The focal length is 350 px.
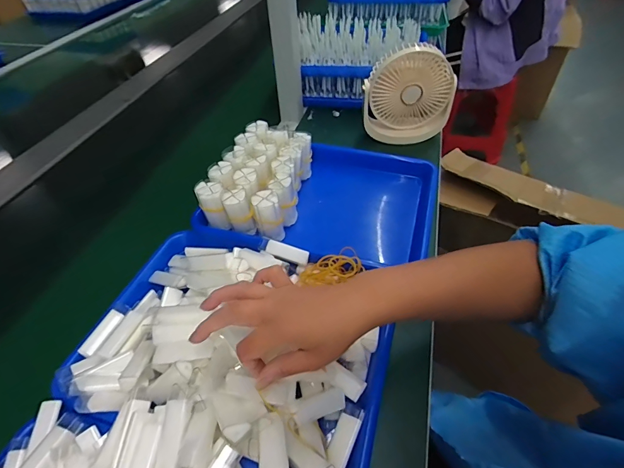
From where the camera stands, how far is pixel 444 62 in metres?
0.585

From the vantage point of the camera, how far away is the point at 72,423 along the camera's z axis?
1.090 feet

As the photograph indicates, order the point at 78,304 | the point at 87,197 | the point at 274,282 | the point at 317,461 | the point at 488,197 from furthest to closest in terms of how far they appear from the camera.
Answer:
1. the point at 488,197
2. the point at 87,197
3. the point at 78,304
4. the point at 274,282
5. the point at 317,461

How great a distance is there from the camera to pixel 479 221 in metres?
0.644

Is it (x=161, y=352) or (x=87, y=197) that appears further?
(x=87, y=197)

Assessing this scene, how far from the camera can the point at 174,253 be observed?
1.615 ft

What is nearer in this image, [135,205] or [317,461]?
[317,461]

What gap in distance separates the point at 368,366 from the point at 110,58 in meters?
1.654

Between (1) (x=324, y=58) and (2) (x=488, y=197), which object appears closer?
(1) (x=324, y=58)

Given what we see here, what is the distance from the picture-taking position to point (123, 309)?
0.418 m

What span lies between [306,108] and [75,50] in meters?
1.087

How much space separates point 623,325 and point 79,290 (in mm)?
725

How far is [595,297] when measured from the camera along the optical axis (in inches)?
10.45

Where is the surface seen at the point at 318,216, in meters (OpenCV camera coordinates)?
(0.012, -0.034, 0.646)

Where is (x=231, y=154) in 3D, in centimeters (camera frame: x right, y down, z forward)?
(-12.0, -12.0, 52.8)

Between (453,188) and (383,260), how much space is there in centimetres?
35.7

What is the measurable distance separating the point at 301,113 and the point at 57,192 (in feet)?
1.597

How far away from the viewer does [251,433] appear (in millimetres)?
301

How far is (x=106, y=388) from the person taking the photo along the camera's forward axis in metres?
0.332

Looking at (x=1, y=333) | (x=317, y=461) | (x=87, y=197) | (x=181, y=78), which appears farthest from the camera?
(x=181, y=78)

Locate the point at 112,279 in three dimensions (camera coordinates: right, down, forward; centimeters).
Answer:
(-37.0, 8.5, 65.5)

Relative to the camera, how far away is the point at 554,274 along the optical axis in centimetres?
30.3

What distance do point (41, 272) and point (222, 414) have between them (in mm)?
489
